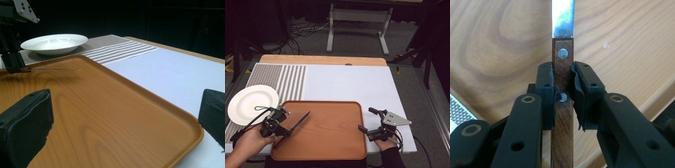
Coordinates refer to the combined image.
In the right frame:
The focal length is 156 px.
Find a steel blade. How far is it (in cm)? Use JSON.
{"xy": [563, 14], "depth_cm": 9.3}
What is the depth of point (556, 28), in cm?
9.5
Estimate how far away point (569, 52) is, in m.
0.097
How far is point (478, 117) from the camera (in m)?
0.111
